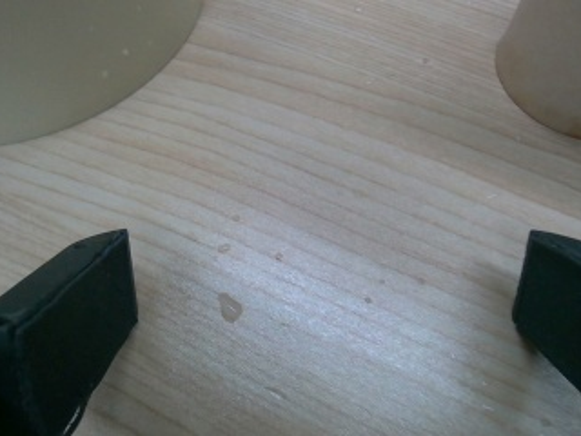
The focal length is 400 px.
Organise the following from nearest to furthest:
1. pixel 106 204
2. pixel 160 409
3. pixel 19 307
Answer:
pixel 19 307, pixel 160 409, pixel 106 204

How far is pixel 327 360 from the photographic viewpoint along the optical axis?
92 millimetres

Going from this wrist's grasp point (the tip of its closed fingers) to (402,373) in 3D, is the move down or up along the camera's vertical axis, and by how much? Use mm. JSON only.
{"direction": "down", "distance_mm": 29}

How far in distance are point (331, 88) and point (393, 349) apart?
82 mm

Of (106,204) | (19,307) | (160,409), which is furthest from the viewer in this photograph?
(106,204)

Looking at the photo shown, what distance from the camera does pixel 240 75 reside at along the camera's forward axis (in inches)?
5.13

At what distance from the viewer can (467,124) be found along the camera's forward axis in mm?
121

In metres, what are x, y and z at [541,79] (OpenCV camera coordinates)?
(0.072, -0.040, 0.112)

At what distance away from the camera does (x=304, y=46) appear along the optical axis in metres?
0.136

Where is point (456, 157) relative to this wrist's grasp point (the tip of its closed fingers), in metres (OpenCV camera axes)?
(0.041, -0.024, 0.004)

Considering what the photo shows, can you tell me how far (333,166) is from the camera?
115 mm

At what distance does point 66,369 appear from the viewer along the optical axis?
61 millimetres

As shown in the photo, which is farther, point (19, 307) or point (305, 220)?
point (305, 220)

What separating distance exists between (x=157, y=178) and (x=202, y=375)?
0.183ft

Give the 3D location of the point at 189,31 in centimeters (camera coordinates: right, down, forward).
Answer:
(-3.5, -6.5, 13.7)

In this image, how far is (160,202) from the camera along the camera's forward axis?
0.360ft

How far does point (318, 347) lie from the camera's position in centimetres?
9.3

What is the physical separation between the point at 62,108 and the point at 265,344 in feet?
0.294

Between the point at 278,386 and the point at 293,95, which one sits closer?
the point at 278,386

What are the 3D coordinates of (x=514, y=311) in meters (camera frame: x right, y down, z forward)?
(0.054, 0.022, 0.095)

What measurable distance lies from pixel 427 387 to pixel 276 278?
0.043 meters

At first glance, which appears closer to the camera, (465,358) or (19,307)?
(19,307)

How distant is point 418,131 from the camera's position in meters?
0.120

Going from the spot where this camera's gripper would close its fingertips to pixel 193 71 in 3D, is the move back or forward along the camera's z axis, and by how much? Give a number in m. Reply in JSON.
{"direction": "forward", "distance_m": 0.018}

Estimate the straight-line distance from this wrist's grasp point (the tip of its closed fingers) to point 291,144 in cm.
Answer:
3.0

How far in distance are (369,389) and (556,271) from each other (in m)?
0.046
